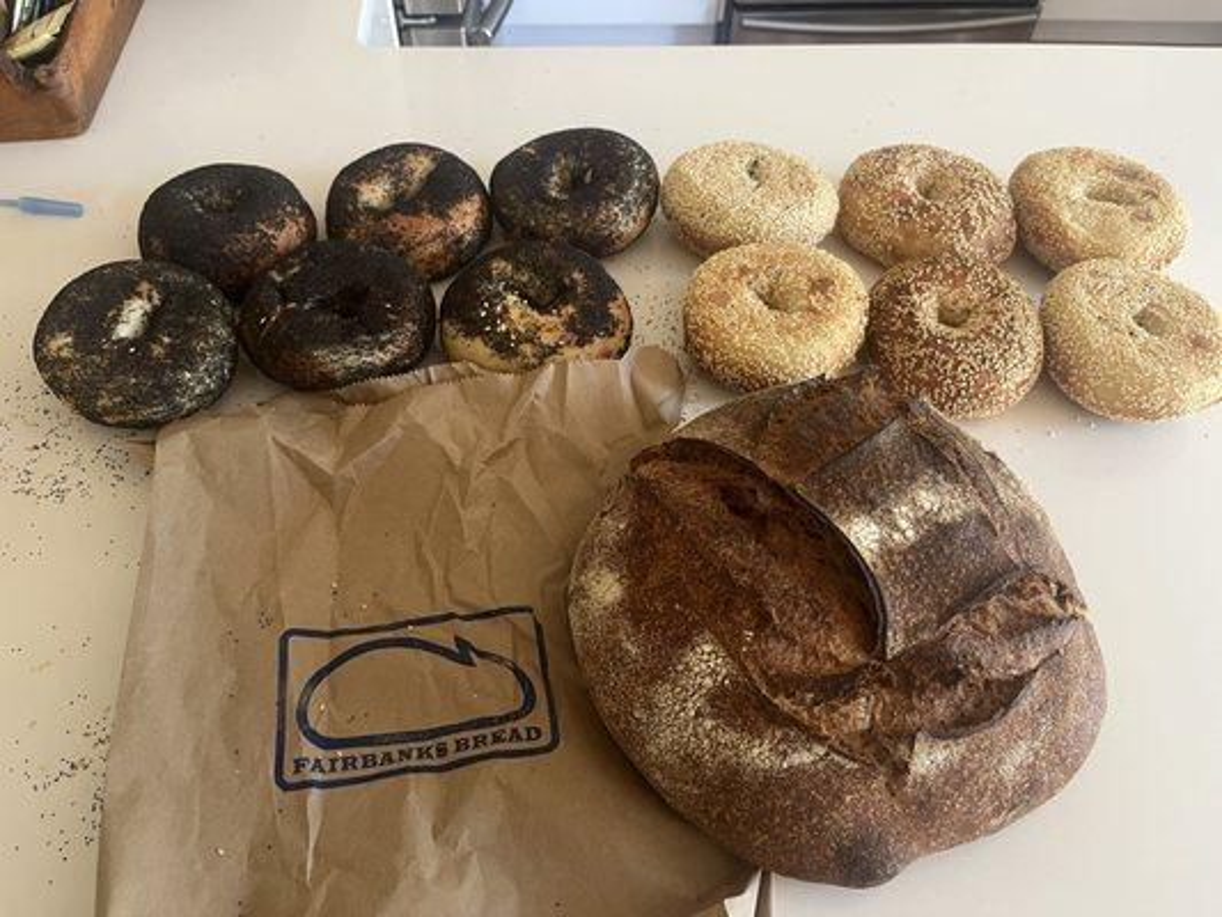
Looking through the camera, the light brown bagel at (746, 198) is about 101.3 centimeters away.
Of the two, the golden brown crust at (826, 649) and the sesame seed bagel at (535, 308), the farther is the sesame seed bagel.
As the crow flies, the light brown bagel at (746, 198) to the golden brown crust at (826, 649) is 36.0 centimeters.
